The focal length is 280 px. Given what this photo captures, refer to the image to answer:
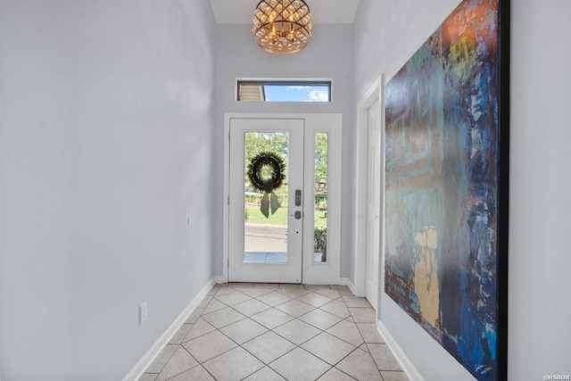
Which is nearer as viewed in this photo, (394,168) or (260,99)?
(394,168)

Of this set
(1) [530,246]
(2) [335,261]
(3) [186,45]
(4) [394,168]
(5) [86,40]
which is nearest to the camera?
(1) [530,246]

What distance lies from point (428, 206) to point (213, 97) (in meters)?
2.92

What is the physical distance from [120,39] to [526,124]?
1987mm

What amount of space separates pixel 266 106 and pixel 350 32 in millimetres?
1430

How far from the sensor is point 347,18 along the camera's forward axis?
351 centimetres

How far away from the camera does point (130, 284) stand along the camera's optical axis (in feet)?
5.64

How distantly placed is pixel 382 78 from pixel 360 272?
2046mm

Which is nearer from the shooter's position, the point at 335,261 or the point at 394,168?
the point at 394,168

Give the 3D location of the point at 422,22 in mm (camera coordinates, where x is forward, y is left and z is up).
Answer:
(1658, -810, 993)

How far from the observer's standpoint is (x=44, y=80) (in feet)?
3.64

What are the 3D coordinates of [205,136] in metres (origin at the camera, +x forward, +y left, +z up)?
(3.20, 0.91, 0.61)

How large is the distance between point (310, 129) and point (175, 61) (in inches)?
69.0

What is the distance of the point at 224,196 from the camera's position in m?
3.58

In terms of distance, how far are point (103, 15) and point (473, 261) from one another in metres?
2.12

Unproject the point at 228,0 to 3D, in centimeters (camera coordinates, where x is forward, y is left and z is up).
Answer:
(329, 66, 223)

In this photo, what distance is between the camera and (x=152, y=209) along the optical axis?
197 cm

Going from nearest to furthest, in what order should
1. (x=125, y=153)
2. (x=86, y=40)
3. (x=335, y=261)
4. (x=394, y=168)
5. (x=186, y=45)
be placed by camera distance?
(x=86, y=40) → (x=125, y=153) → (x=394, y=168) → (x=186, y=45) → (x=335, y=261)

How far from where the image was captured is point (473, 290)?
114 cm

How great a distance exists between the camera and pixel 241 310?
279cm

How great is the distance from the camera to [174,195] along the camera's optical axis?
7.69ft

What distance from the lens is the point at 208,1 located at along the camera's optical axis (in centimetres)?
327

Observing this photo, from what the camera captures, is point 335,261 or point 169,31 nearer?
point 169,31
